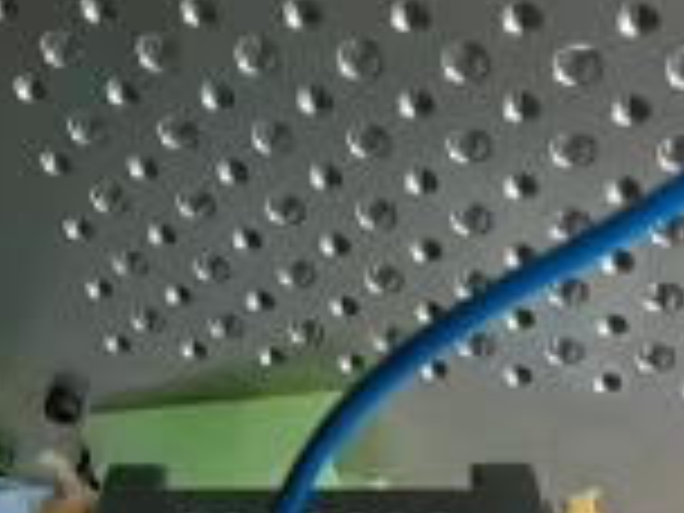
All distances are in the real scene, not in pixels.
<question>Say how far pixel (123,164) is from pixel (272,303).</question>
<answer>5 centimetres</answer>
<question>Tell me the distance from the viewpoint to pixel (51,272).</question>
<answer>33 centimetres</answer>
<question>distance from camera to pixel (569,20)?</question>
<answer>25 centimetres</answer>
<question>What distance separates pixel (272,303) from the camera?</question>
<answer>32 centimetres</answer>
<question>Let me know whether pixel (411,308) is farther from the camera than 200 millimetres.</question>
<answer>yes</answer>
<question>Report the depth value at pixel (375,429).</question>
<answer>35 centimetres</answer>
